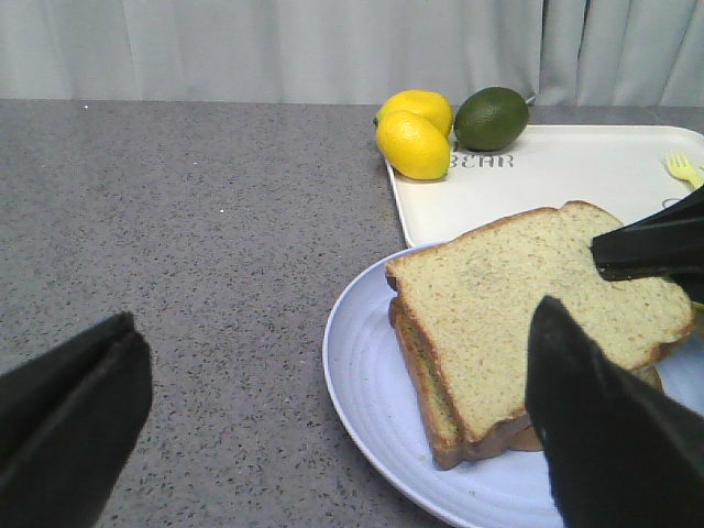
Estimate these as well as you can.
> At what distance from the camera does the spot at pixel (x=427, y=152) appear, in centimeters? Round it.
Close to 51 centimeters.
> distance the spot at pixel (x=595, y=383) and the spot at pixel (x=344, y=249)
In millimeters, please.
It comes to 361 millimeters.
